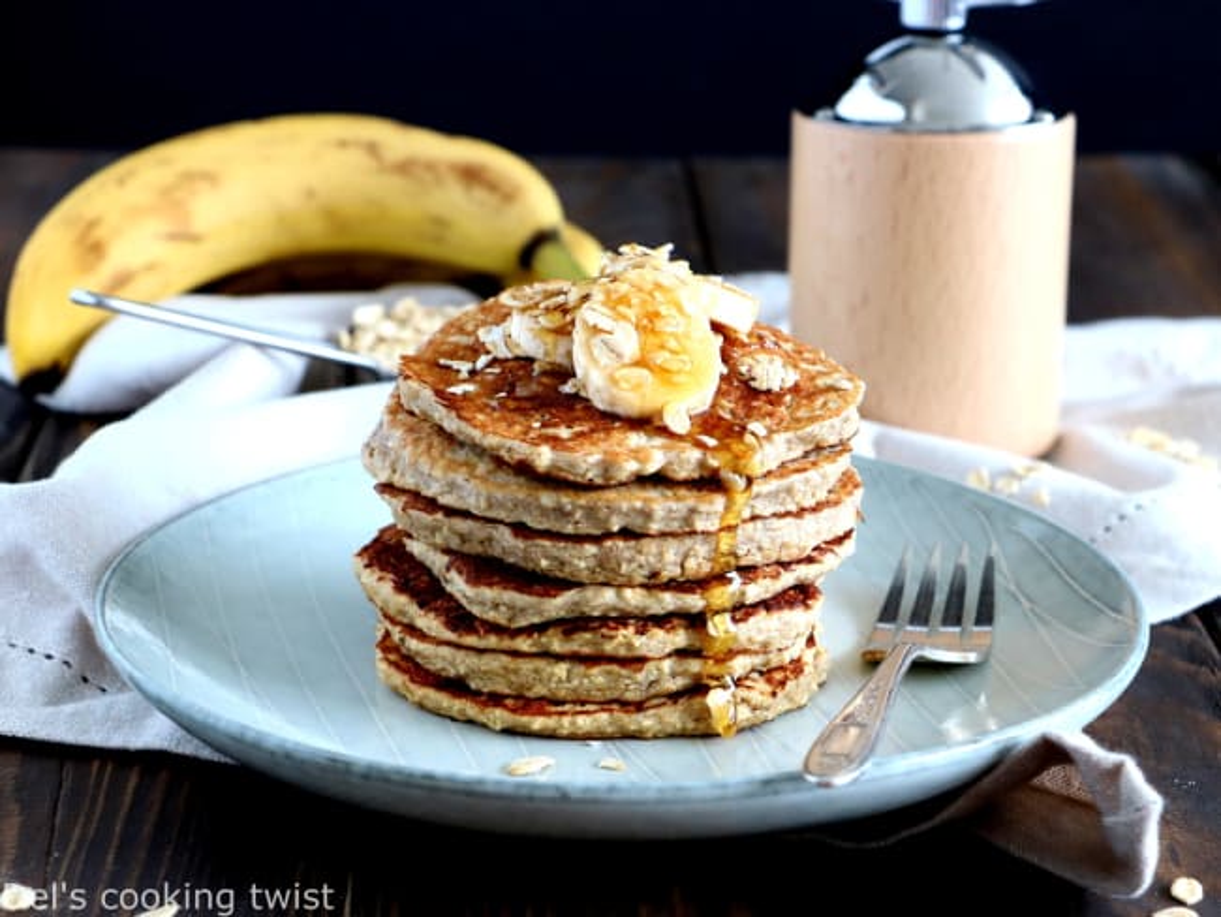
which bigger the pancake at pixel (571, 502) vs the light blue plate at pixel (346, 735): light blue plate
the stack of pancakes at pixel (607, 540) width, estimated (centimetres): 10.7
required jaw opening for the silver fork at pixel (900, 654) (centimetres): 2.5
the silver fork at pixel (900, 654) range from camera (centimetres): 59.6
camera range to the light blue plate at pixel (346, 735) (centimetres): 57.7
